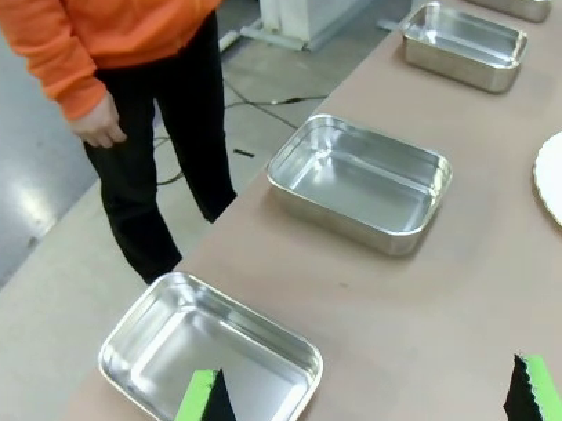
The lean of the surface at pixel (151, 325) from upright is 21°.
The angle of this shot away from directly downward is 39°.
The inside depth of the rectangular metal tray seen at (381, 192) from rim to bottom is 5 cm.
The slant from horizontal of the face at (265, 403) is 2°.
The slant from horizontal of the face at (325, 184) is 7°.
